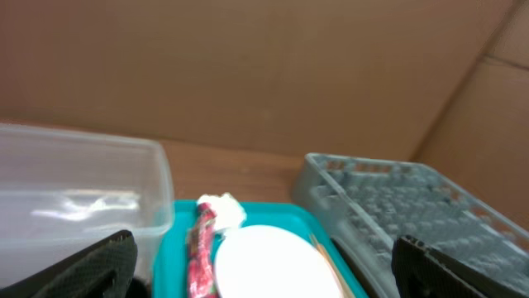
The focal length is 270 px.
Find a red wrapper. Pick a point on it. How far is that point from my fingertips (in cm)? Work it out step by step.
Where the fingertips would meet: at (262, 244), depth ≈ 9.5 cm
Red wrapper: at (201, 280), depth ≈ 33.3 cm
Forward = object depth − fingertip depth = 33.3 − 9.5 = 23.8 cm
Right of the fingertips ≈ -7.9 cm
Down from the fingertips ≈ 12.9 cm
Distance = √(forward² + right² + down²) = √(23.8² + (-7.9)² + 12.9²) = 28.2 cm
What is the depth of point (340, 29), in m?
0.65
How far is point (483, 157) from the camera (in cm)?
85.1
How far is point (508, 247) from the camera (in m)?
0.63
